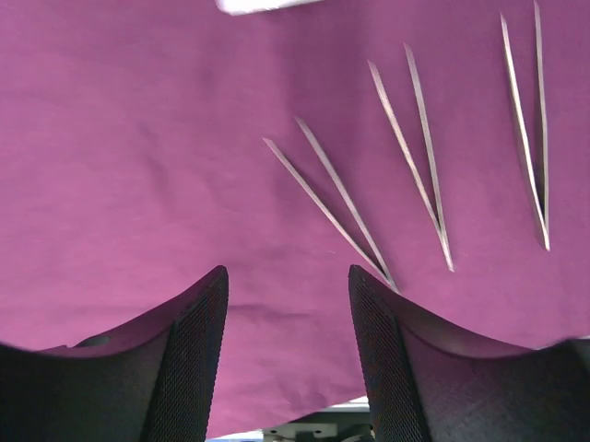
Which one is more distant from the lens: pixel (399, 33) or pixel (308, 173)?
pixel (308, 173)
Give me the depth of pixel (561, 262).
217 mm
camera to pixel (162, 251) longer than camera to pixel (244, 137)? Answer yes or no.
yes
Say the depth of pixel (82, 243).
209 mm
